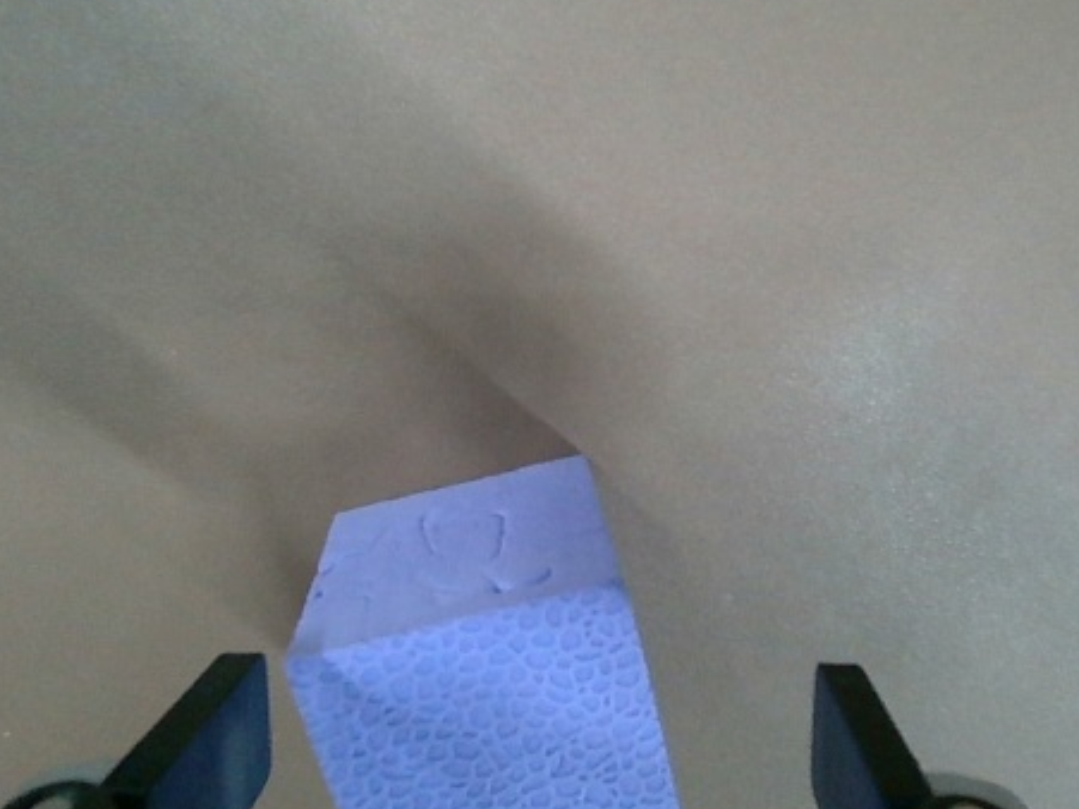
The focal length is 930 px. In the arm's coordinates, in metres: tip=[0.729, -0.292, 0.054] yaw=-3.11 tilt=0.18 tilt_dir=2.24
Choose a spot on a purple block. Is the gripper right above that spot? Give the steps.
Purple block: pixel (467, 668)
Spot straight below the gripper: (542, 708)
Offset right in the picture ≈ -0.013 m
Offset up in the picture ≈ 0.010 m
Picture right, in the arm's axes = (cos(yaw), sin(yaw)) = (cos(-3.11), sin(-3.11)) = (-1.000, -0.032)
Picture up, in the arm's axes = (-sin(yaw), cos(yaw)) = (0.032, -1.000)
Move = offset right × picture right + offset up × picture up = -0.013 × (-1.000, -0.032) + 0.010 × (0.032, -1.000) = (0.013, -0.010) m
New position = tip + move = (0.729, -0.292) + (0.013, -0.010) = (0.742, -0.302) m
Length of the move = √(0.013² + (-0.010)²) = 0.016 m
Lined up (within 0.02 m)? 0.016 < 0.02, so yes
